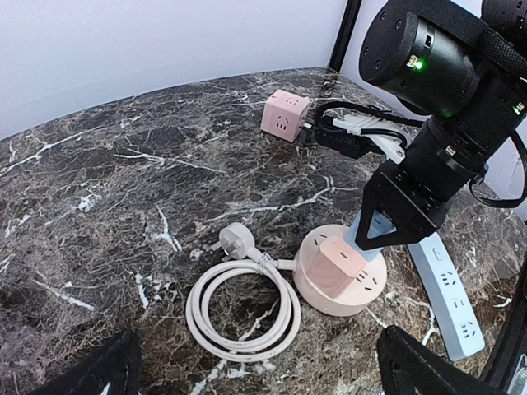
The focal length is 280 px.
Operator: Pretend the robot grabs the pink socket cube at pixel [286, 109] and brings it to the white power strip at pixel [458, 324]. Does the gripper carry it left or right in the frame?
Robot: Right.
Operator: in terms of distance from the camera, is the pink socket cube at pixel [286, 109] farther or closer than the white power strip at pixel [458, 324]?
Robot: Farther.
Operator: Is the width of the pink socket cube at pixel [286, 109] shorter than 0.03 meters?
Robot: No.
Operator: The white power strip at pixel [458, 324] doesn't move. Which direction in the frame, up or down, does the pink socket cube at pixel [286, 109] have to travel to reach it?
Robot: Down.
